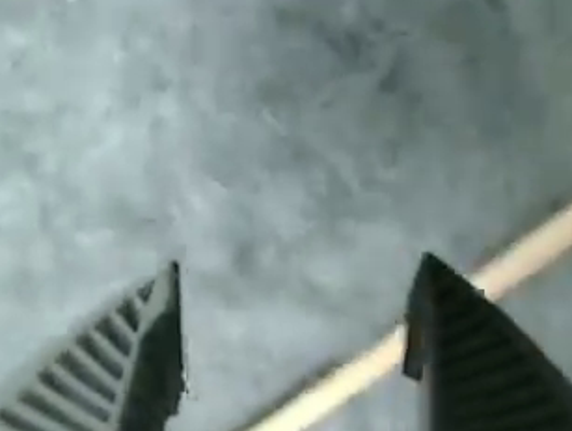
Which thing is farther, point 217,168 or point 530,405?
point 217,168

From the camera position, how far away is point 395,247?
168 mm

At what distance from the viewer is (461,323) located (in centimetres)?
11.6

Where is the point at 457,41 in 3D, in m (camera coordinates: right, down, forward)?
(0.032, -0.033, 0.158)

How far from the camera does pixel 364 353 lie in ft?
0.57

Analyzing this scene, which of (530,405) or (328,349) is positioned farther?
(328,349)

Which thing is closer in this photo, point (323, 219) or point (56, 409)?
point (56, 409)

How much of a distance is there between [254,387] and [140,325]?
67mm

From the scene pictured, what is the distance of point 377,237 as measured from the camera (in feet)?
0.55

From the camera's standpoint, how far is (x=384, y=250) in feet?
0.55

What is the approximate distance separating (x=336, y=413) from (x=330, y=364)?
0.01m

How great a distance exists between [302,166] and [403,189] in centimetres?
2.0

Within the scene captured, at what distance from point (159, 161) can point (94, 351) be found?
63 millimetres

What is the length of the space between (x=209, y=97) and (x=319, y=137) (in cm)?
2.3

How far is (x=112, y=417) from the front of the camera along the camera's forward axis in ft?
0.32

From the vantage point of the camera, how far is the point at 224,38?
0.517ft

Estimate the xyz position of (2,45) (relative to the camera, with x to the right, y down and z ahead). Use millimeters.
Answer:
(-54, -32, 158)

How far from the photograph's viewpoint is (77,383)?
10.3 centimetres

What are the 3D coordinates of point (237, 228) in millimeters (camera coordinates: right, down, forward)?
(-10, 3, 168)

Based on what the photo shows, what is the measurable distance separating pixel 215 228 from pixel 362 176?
0.102 feet

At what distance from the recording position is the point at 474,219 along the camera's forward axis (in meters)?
0.17
